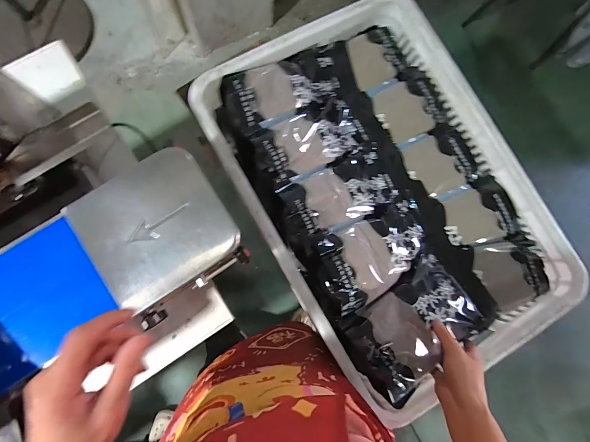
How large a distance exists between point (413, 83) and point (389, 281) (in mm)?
358

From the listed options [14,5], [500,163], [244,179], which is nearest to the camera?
[244,179]

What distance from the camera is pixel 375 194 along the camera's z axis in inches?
20.65

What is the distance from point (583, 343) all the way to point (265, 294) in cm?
124.7

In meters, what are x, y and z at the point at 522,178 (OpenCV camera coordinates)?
(0.374, -0.069, 0.510)

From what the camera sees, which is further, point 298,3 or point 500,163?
point 298,3

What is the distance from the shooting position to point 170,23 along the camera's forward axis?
124.8 cm

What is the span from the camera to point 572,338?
3.972 feet

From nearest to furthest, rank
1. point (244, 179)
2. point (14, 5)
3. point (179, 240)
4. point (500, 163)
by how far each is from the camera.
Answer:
1. point (179, 240)
2. point (244, 179)
3. point (500, 163)
4. point (14, 5)

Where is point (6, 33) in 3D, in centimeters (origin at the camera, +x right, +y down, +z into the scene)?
(-102.6, -67.0, 110.4)

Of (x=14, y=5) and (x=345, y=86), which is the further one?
(x=14, y=5)

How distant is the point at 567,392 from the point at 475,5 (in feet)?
5.139

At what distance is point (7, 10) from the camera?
106.8 centimetres

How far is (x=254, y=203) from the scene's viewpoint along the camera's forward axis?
46.8 cm

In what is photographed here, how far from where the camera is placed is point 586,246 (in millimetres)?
1448

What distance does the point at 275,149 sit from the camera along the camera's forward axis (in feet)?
1.557

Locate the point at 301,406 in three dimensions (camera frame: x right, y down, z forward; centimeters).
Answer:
(0.5, 14.9, 24.9)

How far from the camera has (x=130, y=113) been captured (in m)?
1.160

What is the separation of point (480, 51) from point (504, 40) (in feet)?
0.424

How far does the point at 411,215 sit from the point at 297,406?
0.388m

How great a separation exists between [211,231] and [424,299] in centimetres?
33.5

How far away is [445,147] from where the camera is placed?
0.544 metres

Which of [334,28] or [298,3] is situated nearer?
[334,28]
